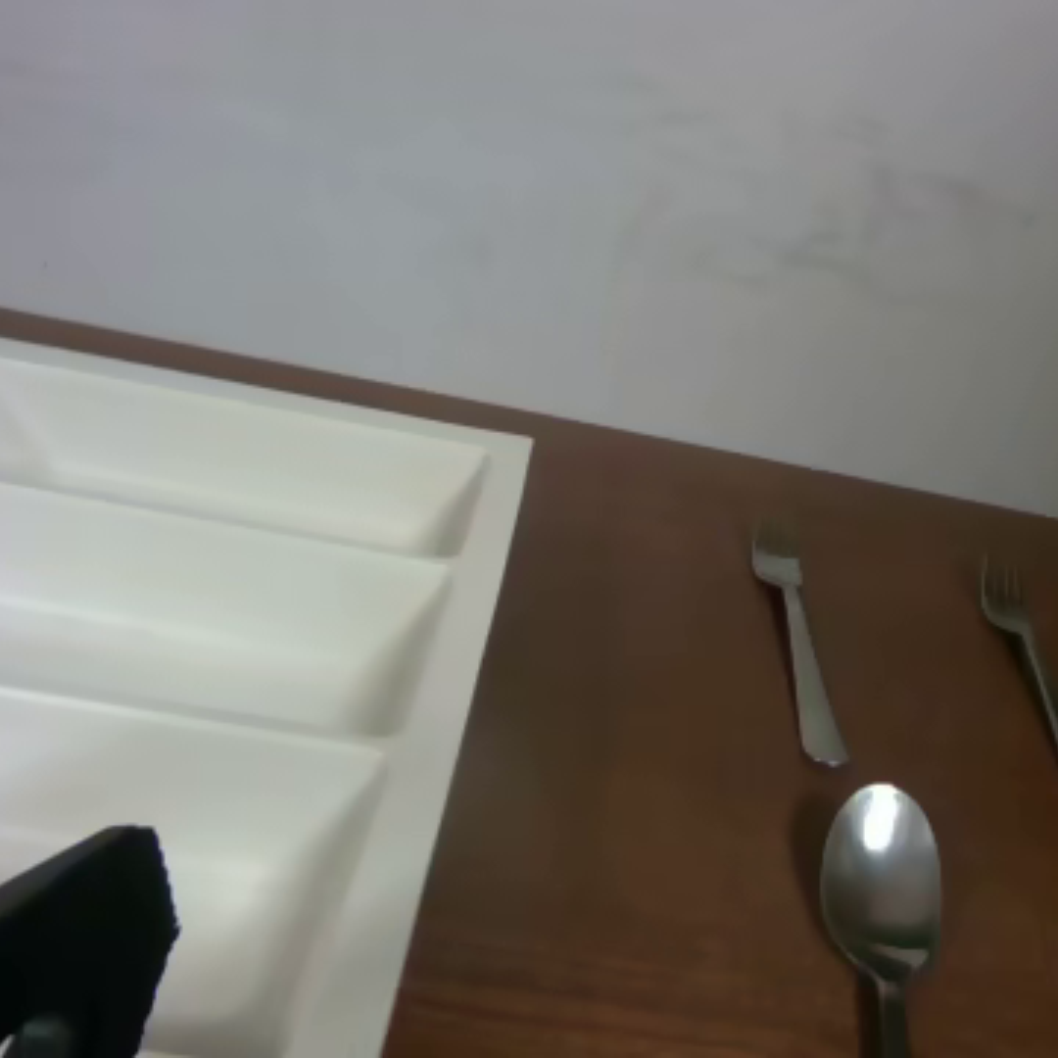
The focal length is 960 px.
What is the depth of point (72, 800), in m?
0.273
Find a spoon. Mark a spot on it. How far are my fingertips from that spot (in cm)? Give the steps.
Where the fingertips would meet: at (612, 875), depth ≈ 9.5 cm
Spoon: at (886, 886), depth ≈ 30.2 cm
Forward = object depth - fingertip depth = 30.2 - 9.5 = 20.7 cm
Right of the fingertips ≈ 8.6 cm
Down from the fingertips ≈ 8.0 cm
Distance = √(forward² + right² + down²) = √(20.7² + 8.6² + 8.0²) = 23.8 cm
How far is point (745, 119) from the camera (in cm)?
53.9
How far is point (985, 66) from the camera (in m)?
0.524
